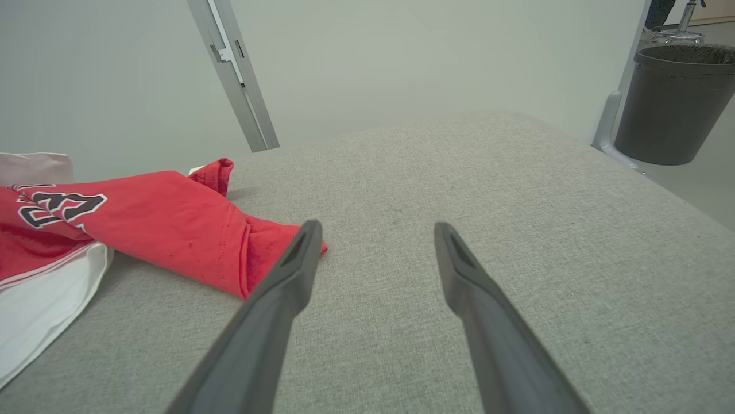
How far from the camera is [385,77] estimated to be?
2.249 ft

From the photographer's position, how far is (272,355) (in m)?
0.06

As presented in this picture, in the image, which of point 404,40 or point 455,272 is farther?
point 404,40

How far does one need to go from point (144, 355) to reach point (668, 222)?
40.5 cm

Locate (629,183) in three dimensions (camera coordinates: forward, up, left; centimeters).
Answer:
(26.4, 2.1, -25.0)

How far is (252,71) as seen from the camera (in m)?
0.64

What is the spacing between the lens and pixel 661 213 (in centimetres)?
22.8

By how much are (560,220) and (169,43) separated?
76.8cm

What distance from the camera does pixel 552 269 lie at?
200 millimetres

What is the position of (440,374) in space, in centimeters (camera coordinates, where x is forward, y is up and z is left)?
(15.7, -9.5, -4.1)

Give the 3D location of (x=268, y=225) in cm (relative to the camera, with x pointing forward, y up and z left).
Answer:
(24.6, -1.7, 8.6)

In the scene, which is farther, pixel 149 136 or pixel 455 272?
pixel 149 136

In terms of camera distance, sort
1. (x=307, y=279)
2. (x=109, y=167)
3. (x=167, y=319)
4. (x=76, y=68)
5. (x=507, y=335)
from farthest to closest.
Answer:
(x=109, y=167) → (x=76, y=68) → (x=167, y=319) → (x=307, y=279) → (x=507, y=335)

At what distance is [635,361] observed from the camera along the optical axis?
0.15 m

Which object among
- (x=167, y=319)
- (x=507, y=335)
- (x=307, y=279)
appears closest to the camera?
(x=507, y=335)

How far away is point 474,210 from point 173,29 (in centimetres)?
69.9

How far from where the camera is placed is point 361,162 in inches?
13.85

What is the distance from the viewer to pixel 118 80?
60.9 centimetres

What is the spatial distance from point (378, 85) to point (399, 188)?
19.08 inches

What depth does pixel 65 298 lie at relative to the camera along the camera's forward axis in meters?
0.23

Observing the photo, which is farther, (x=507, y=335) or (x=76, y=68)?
(x=76, y=68)

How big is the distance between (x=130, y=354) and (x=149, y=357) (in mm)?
16

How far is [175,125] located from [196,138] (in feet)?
0.17
